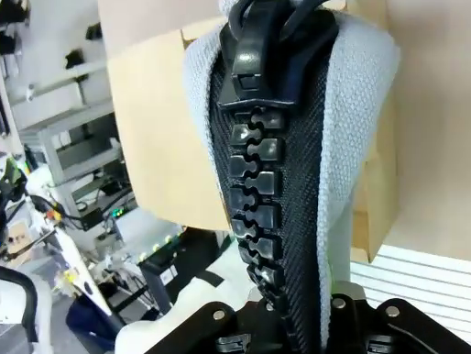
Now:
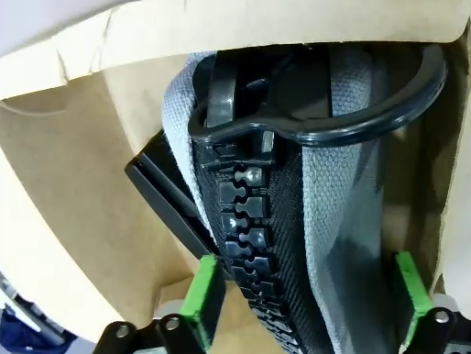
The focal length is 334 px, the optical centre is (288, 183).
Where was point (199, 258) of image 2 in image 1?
hidden
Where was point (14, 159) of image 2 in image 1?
hidden
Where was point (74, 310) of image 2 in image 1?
[184, 191]
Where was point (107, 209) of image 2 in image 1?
hidden
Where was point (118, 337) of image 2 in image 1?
on the gripper
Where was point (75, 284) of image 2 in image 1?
[197, 159]
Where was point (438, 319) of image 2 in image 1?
on the gripper
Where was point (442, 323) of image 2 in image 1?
on the gripper
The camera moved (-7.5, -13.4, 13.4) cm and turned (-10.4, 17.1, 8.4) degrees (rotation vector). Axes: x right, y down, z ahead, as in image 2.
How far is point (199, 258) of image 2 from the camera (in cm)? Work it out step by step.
Match in image 1: hidden, so can't triangulate
Depth by eye ~ 22.5 cm
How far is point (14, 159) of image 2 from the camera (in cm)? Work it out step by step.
Match in image 1: hidden, so can't triangulate
Depth by eye ~ 12.3 cm
